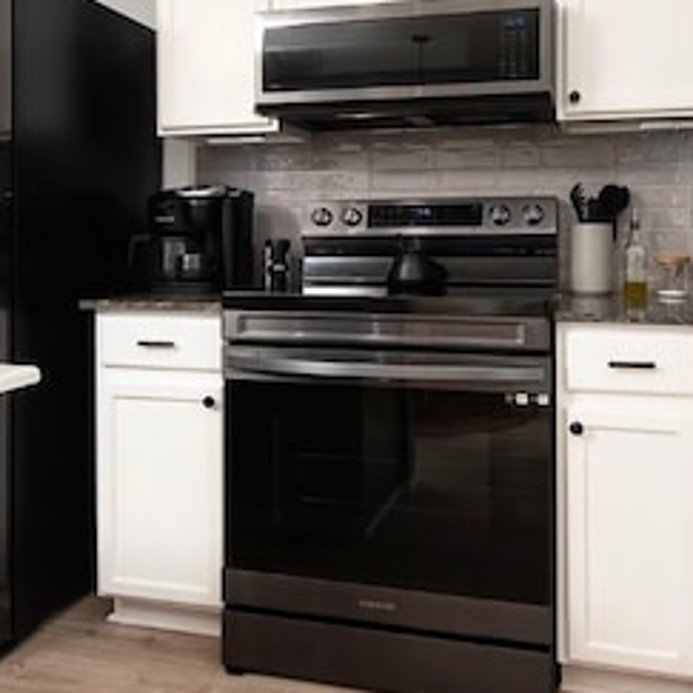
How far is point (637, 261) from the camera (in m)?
2.425
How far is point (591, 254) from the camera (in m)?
2.426
